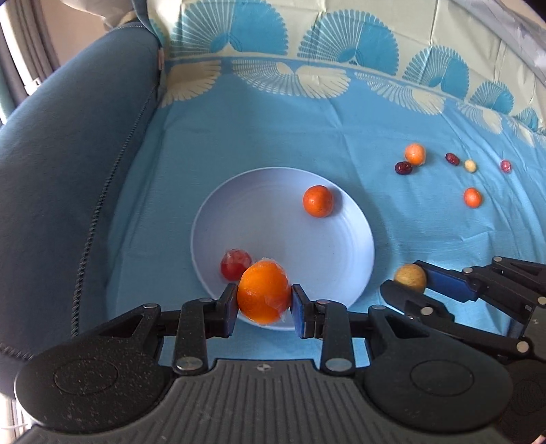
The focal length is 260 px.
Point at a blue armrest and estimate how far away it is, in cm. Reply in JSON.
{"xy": [68, 154], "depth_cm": 20.4}
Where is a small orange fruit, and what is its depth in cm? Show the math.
Position in the image: (318, 200)
Opposite edges: (318, 185), (318, 218)
Span in pixels = 218 − 185 = 33 px
True span ≈ 3.8 cm
Distance = focal length × true span / span in pixels = 260 × 3.8 / 33 = 29.9 cm
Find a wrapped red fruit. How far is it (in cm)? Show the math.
Position in the image: (234, 264)
Opposite edges: (224, 277), (244, 251)
Span in pixels = √((244 − 224)² + (277 − 251)²) = 33 px
True span ≈ 3.3 cm
Distance = focal length × true span / span in pixels = 260 × 3.3 / 33 = 26.0 cm
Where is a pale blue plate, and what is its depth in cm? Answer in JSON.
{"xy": [273, 232], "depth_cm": 28.6}
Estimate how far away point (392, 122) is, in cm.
43.2
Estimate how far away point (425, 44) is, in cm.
43.9
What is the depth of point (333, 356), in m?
0.06
